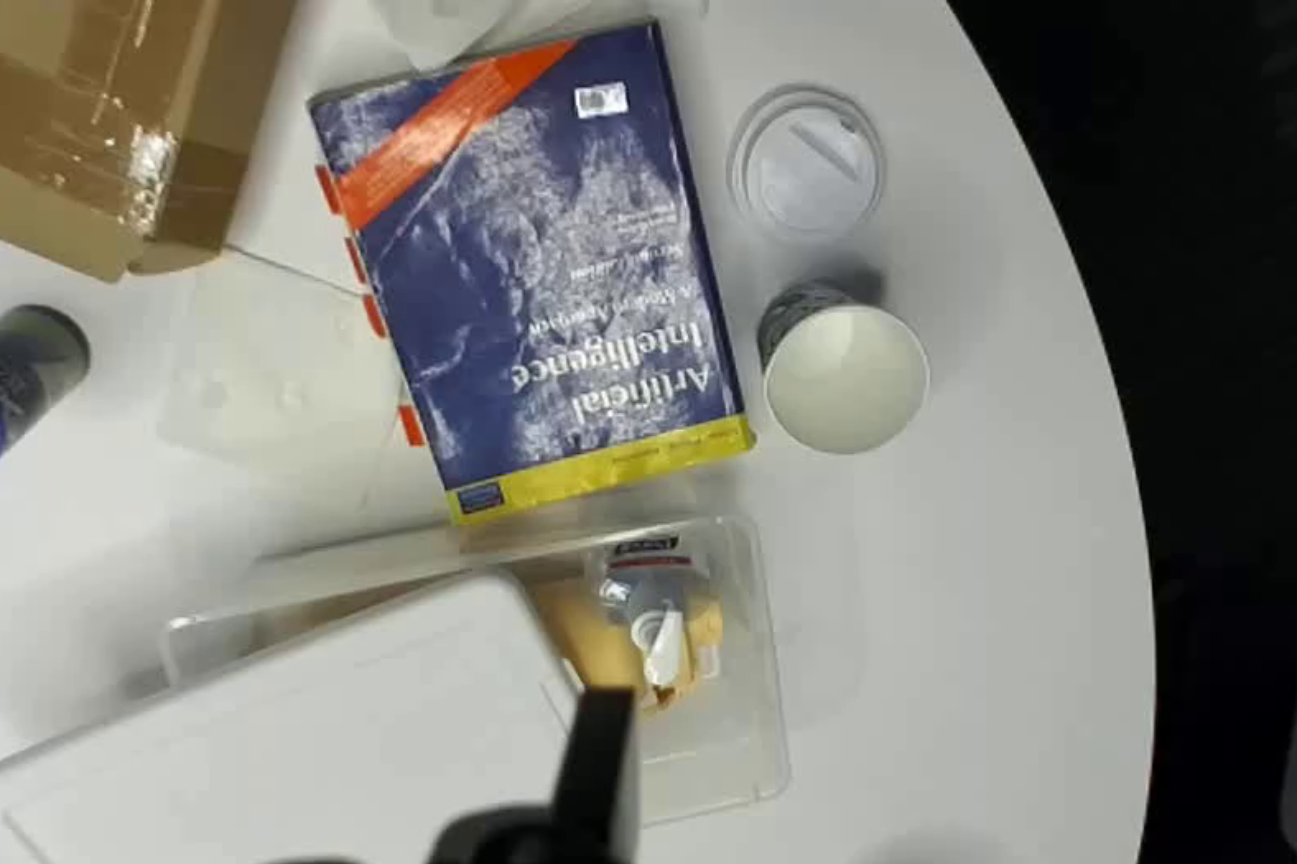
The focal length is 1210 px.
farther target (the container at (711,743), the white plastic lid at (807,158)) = The container
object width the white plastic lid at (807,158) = 87 mm
